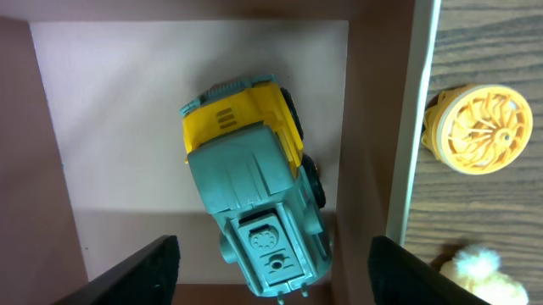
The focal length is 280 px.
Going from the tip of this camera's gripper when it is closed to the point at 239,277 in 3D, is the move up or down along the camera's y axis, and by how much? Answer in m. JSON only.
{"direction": "down", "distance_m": 0.063}

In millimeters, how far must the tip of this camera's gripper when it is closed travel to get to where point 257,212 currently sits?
25

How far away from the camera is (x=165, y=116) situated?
0.18m

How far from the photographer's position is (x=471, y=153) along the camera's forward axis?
0.16m

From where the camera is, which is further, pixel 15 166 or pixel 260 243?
pixel 15 166

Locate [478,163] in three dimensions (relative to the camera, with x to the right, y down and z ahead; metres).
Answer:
(0.122, 0.007, 0.159)

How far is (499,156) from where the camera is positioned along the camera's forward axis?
0.16 meters

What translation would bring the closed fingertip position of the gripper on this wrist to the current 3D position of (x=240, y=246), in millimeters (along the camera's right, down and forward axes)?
(-12, 7, 26)

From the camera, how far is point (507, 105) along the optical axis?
0.15 metres

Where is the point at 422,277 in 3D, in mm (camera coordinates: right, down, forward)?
(36, 29, 64)

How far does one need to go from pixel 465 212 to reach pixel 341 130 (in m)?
0.11

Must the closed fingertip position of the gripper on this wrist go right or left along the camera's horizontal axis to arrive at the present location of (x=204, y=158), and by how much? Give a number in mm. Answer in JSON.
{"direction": "left", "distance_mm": 26}

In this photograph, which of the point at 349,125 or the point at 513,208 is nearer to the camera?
the point at 349,125

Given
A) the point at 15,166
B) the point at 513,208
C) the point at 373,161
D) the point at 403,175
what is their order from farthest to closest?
the point at 513,208 > the point at 15,166 > the point at 373,161 > the point at 403,175

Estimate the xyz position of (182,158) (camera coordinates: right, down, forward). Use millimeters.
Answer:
(-58, 4, 185)

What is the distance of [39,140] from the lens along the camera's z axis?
0.17m

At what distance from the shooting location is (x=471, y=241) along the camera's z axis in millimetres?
201

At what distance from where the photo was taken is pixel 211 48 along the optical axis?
0.543 feet

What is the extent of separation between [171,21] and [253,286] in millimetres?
152

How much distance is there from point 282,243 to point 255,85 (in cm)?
7.8

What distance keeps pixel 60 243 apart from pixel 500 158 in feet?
0.93

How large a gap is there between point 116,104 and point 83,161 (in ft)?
0.16

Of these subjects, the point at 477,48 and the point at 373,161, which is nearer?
the point at 373,161

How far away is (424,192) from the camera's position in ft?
0.62

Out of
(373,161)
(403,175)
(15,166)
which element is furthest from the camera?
(15,166)

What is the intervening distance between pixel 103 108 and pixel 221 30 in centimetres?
9.2

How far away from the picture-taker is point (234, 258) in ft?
0.41
